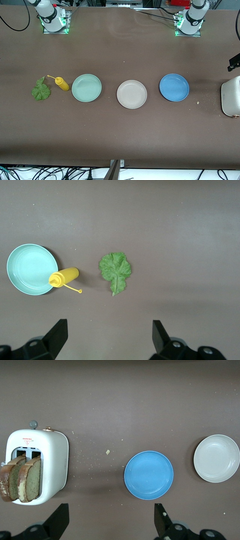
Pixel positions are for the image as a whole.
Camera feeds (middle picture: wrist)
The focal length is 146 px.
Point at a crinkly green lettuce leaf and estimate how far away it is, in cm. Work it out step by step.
Position in the image: (115, 270)
Edge pixels: (108, 254), (124, 287)
Apparent size = √((124 − 108)² + (287 − 254)²) = 37 px
Physical size ≈ 14.3 cm
Depth = focal length × physical size / apparent size = 146 × 14.3 / 37 = 56.4 cm
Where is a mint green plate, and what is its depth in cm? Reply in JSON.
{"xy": [26, 268], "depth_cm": 56.5}
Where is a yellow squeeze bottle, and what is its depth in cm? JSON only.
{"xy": [64, 277], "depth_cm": 44.7}
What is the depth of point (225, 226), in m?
0.525
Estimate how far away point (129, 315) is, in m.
0.589
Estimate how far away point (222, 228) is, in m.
0.527
